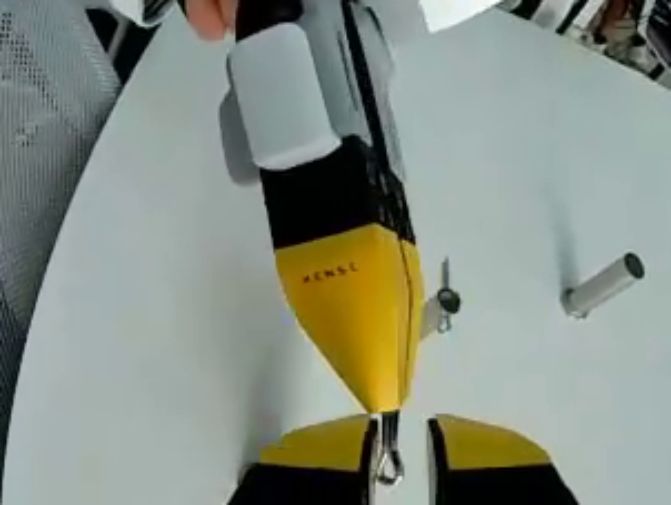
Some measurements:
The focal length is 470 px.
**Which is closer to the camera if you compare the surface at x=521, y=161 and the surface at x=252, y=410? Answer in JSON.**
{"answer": "surface at x=252, y=410"}

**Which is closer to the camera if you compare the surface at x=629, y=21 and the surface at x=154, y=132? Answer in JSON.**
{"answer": "surface at x=154, y=132"}

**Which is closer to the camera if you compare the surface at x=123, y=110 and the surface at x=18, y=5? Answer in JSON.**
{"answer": "surface at x=18, y=5"}

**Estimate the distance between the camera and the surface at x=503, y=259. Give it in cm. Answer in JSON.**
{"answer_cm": 31.2}

